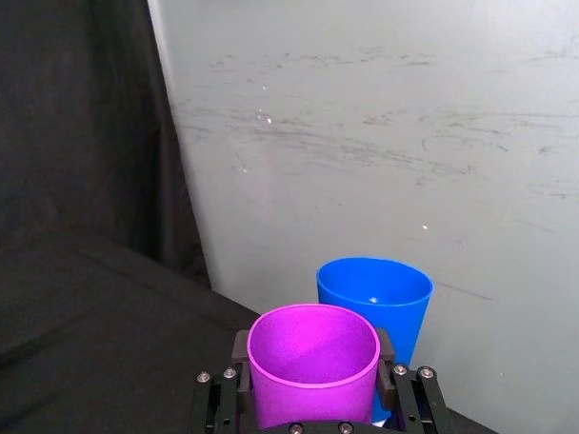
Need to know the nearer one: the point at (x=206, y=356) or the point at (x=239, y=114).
The point at (x=206, y=356).
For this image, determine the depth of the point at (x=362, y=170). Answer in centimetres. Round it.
62 centimeters.
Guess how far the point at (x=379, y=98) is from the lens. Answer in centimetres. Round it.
56 centimeters.
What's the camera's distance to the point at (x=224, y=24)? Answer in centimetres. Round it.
71 centimeters.
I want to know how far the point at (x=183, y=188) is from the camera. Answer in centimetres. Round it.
92 centimeters.
